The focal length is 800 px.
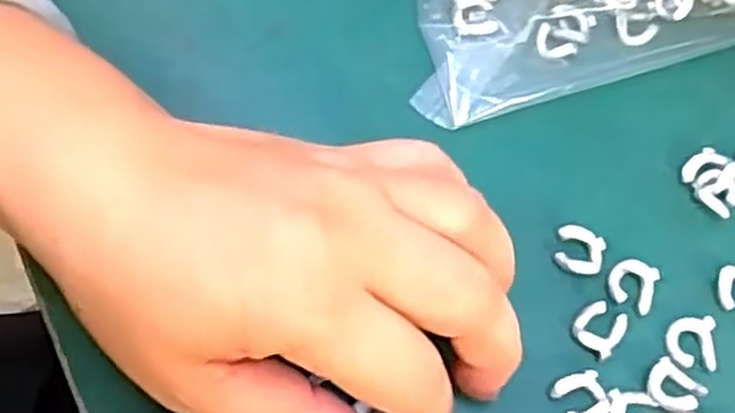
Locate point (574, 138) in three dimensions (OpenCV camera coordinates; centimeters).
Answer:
(7.1, -2.3, 27.2)

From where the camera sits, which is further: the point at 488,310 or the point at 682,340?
the point at 682,340

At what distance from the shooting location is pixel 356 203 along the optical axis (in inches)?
7.79

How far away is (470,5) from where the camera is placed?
289 millimetres

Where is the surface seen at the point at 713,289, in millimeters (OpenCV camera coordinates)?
(110, 26, 252)

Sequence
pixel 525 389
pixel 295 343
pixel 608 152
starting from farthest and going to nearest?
pixel 608 152 → pixel 525 389 → pixel 295 343

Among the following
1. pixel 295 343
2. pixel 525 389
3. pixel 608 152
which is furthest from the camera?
pixel 608 152

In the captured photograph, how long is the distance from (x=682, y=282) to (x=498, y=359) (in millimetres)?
78

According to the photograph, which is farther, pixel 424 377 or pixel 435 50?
pixel 435 50

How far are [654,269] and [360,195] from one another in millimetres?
109

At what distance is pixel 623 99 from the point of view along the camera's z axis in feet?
0.910

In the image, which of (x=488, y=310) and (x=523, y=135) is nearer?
(x=488, y=310)

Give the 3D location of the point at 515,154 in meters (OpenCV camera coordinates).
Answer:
(0.050, -0.018, 0.270)

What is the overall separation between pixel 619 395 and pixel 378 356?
0.087 meters

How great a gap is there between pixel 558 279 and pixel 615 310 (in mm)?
20

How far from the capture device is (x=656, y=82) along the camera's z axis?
281mm

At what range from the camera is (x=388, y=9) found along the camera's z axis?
0.965ft

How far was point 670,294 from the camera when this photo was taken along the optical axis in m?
0.251

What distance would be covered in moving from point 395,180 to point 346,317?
4.1 centimetres

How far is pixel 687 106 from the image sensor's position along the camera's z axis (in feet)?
0.905

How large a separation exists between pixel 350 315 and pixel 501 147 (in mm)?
108

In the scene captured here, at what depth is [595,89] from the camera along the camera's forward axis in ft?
0.915

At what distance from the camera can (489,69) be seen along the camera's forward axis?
282 millimetres
